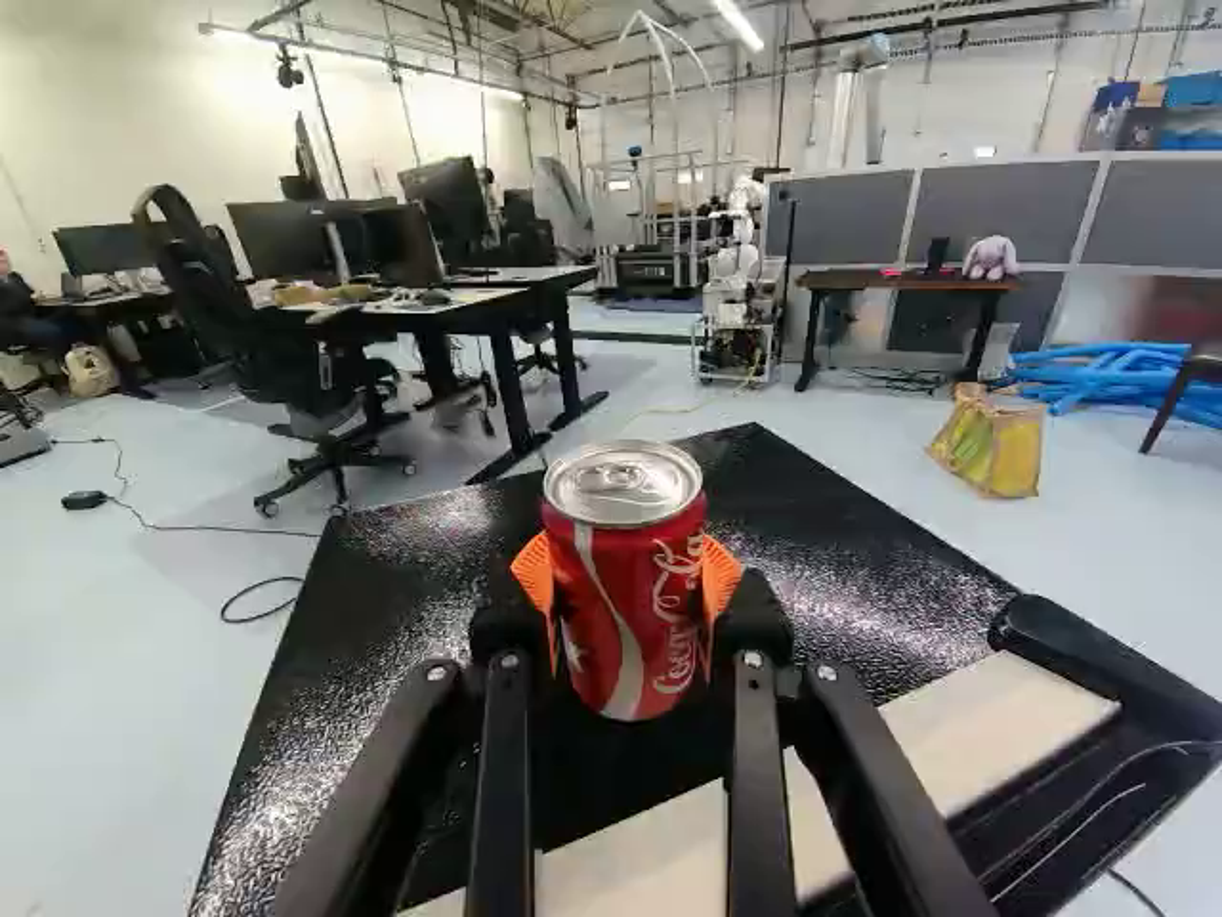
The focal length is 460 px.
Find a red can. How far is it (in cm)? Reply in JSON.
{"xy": [623, 595], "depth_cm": 15.9}
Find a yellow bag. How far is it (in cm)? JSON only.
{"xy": [993, 442], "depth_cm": 175.1}
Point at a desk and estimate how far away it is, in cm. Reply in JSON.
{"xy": [896, 285], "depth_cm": 244.1}
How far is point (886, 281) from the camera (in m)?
2.481
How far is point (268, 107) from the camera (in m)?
4.395
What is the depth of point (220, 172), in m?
4.222
